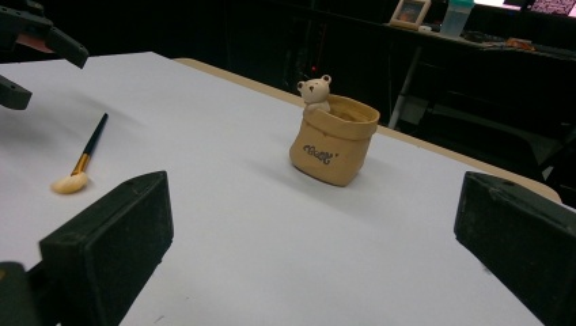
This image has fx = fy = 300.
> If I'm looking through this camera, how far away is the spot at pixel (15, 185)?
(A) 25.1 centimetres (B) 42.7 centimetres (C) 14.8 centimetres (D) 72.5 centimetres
(A) 25.1 centimetres
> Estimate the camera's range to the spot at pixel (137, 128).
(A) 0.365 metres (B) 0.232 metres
(A) 0.365 metres
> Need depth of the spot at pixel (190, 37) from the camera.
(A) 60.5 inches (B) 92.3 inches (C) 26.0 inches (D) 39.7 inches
(A) 60.5 inches
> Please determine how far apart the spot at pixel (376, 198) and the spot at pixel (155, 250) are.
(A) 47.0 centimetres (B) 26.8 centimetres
(B) 26.8 centimetres
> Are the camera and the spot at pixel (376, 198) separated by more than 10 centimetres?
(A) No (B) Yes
(B) Yes
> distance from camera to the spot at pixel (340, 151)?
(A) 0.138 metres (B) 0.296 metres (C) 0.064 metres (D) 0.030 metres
(B) 0.296 metres
